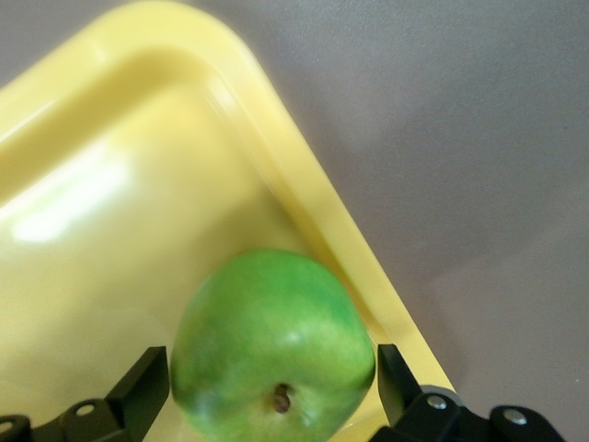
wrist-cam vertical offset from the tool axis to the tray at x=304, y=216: up: 6.3 centimeters
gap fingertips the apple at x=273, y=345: 4.9 centimeters
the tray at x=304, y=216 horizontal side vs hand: right
